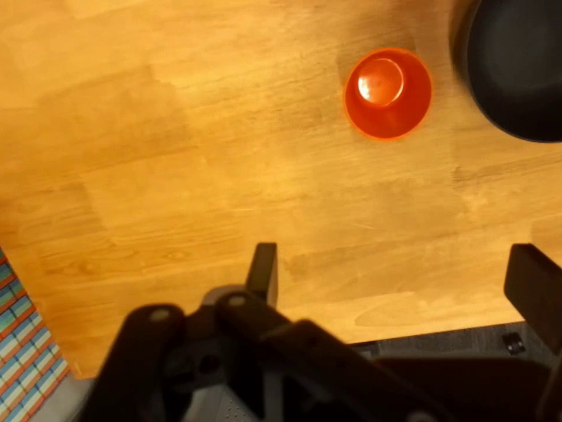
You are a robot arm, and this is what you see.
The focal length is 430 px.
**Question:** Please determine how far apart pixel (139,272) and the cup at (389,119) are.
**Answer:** 14.8 in

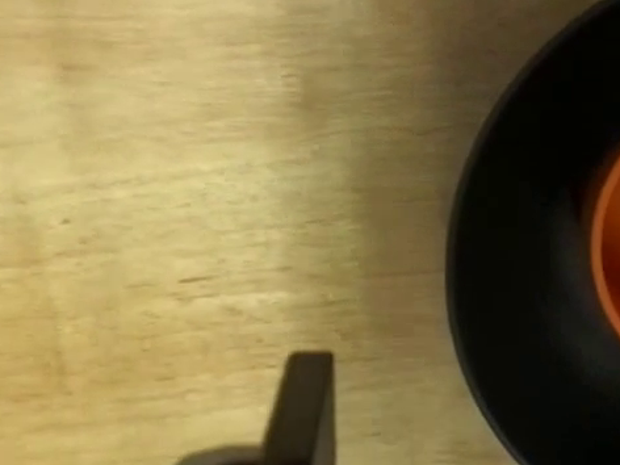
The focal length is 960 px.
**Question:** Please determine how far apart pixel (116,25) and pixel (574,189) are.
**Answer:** 6.3 in

